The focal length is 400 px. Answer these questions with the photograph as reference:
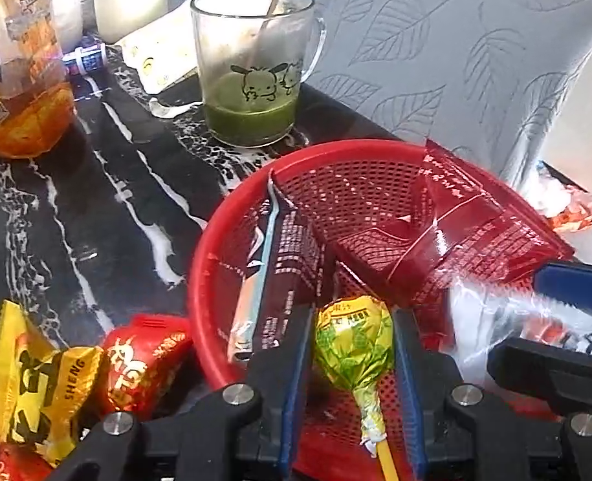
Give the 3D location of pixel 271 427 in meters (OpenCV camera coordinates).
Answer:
(-0.006, 0.038, 0.075)

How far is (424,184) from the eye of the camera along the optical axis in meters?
0.196

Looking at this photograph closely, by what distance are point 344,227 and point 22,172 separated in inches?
10.62

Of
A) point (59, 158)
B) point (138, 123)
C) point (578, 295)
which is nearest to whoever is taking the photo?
point (578, 295)

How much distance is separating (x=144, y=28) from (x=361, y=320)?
0.411m

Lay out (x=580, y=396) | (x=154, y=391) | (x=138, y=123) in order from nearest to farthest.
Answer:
(x=580, y=396) → (x=154, y=391) → (x=138, y=123)

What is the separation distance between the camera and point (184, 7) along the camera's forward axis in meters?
0.362

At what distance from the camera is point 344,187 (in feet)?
0.714

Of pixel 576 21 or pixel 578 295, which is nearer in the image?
pixel 578 295

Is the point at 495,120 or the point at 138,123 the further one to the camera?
the point at 495,120

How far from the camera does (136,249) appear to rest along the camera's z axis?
9.25 inches

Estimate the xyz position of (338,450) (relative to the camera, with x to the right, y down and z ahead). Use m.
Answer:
(0.012, 0.069, 0.117)

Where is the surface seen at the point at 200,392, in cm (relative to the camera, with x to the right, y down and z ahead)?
(-4.8, 7.4, 18.1)

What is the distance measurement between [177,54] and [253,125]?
0.143m

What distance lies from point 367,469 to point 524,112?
0.458 m

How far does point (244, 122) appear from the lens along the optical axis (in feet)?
0.891

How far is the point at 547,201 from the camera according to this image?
1227mm

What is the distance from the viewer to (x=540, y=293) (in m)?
0.136

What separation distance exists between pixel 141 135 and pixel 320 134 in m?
0.150

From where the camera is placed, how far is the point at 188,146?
29.8cm

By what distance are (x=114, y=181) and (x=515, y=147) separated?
44.5cm

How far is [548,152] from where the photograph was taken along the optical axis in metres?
1.334

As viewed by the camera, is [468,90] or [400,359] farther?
[468,90]
